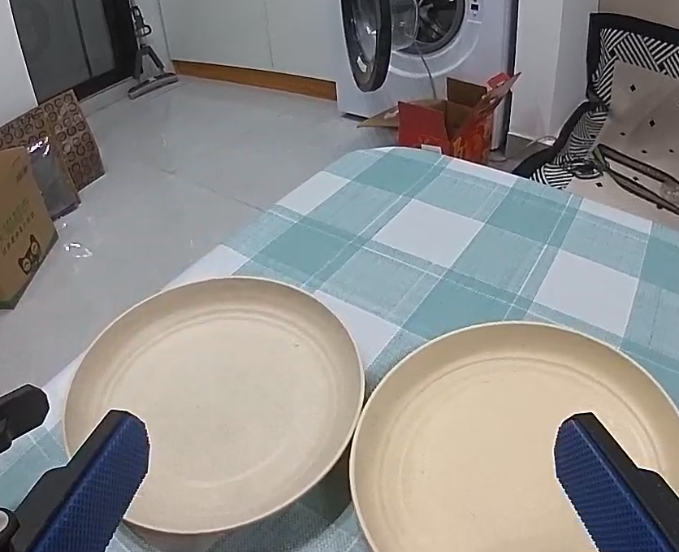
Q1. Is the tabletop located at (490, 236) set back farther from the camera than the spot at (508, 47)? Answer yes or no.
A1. no

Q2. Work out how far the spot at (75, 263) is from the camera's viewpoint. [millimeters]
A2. roughly 1220 millimeters

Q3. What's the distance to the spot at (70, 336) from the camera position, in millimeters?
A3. roughly 1019 millimeters

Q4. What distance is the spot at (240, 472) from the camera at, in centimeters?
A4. roughly 27.4 centimeters

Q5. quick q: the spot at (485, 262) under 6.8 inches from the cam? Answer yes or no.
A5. no

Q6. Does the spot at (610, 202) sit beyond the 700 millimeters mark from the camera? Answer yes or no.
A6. yes

